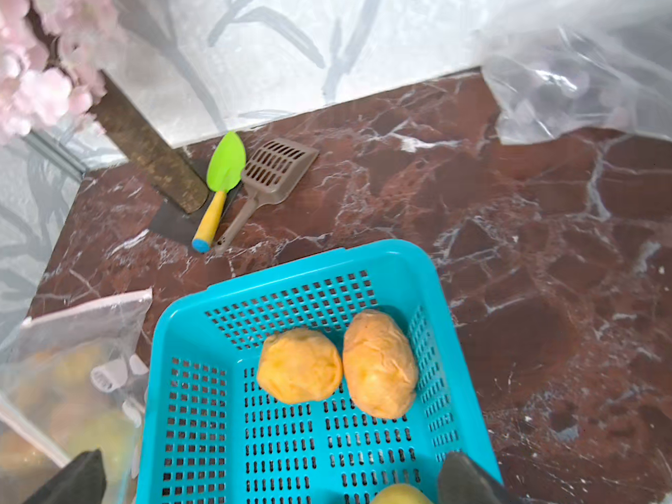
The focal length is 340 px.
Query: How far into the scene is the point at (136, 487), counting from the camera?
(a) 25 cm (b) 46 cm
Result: (a)
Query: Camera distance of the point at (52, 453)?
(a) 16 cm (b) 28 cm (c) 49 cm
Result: (a)
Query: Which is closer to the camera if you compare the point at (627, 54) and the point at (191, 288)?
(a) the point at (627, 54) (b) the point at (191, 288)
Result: (a)
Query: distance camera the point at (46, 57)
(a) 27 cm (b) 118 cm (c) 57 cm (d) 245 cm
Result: (a)
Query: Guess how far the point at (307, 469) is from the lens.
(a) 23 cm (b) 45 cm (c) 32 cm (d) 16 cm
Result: (c)
